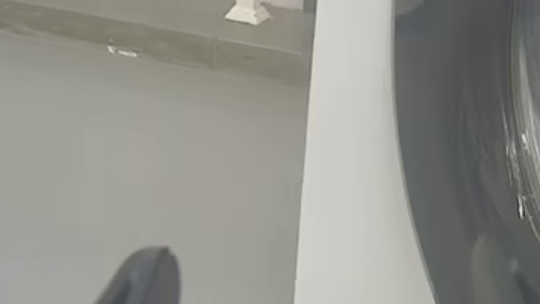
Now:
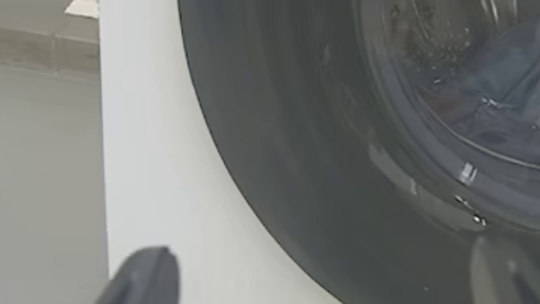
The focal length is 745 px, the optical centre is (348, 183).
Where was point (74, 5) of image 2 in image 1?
[233, 11]
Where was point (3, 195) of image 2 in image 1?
[175, 176]
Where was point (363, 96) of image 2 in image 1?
[535, 82]
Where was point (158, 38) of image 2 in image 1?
[364, 29]
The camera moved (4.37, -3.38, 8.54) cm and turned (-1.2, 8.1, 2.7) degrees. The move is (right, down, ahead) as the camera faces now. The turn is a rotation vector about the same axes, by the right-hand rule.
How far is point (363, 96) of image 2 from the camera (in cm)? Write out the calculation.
Match in image 1: (535, 82)
Lens distortion: small
Corrected for the turn = (535, 82) rotated by (1.2, -8.1, -2.7) degrees = (421, 63)
Shift in x = 421 - 363 = 58 px
Pixels from centre = 421 - 348 = 73 px
Depth = (focal length * move right - pixels from centre * move ahead) / shift = (745 * 4.37 - 73 * 8.54) / 58 = (3255.65 - 623.42) / 58 = 2632.23 / 58 = 45.4 cm
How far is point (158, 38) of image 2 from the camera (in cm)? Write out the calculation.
Match in image 1: (364, 29)
Lens distortion: small
Corrected for the turn = (364, 29) rotated by (1.2, -8.1, -2.7) degrees = (250, 13)
Shift in x = 250 - 158 = 92 px
Pixels from centre = 250 - 348 = -98 px
Depth = (focal length * move right - pixels from centre * move ahead) / shift = (745 * 4.37 - (-98) * 8.54) / 92 = (3255.65 - (-836.92)) / 92 = 4092.57 / 92 = 44.5 cm
